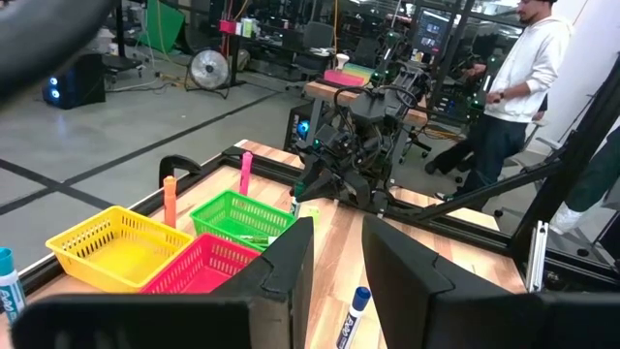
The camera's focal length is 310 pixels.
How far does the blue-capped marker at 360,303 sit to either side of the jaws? 4.4 centimeters right
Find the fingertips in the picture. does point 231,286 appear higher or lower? lower
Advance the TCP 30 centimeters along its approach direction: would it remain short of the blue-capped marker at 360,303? no
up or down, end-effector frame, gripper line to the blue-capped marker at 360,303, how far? 19.9 centimeters down
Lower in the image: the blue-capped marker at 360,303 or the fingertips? the blue-capped marker at 360,303
